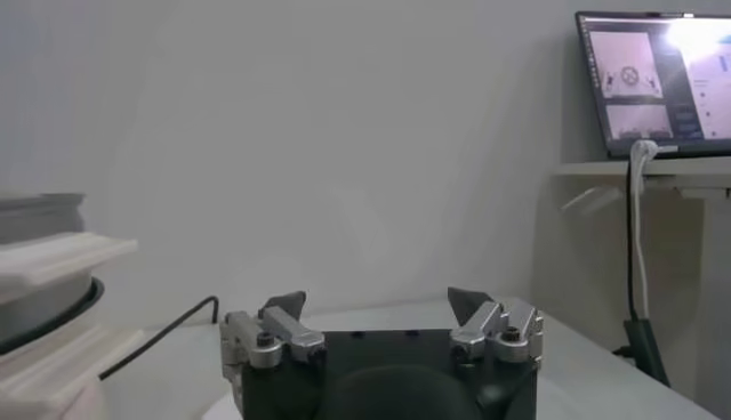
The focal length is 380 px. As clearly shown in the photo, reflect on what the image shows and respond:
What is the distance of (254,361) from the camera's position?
0.141 m

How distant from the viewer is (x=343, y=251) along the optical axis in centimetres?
61.6

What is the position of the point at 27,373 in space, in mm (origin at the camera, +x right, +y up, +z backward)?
(-176, -82, -194)

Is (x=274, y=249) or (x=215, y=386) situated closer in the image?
(x=215, y=386)

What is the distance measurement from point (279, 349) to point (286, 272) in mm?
467

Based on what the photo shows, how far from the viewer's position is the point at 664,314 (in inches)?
29.11

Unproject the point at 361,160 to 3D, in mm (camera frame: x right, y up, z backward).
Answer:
(-13, 87, -609)

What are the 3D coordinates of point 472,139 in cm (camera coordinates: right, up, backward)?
(17.5, 12.7, -64.6)

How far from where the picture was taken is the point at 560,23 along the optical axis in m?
0.664

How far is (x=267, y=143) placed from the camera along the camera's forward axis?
1.890 feet

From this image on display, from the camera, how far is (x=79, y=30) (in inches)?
19.98

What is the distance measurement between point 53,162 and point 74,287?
377 mm

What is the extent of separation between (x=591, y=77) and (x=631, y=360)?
44.6cm

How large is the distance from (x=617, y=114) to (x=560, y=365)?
0.433 m

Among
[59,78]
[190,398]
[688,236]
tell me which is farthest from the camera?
[688,236]

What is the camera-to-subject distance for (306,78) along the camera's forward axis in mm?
579

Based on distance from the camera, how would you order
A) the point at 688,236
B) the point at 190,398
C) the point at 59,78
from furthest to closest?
the point at 688,236 → the point at 59,78 → the point at 190,398

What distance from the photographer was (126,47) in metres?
0.521

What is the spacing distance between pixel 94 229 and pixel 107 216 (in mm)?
27

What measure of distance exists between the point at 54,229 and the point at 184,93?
0.364 metres

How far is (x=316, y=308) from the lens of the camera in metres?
0.614

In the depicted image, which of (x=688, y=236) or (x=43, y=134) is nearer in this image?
(x=43, y=134)

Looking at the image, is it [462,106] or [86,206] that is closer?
[86,206]
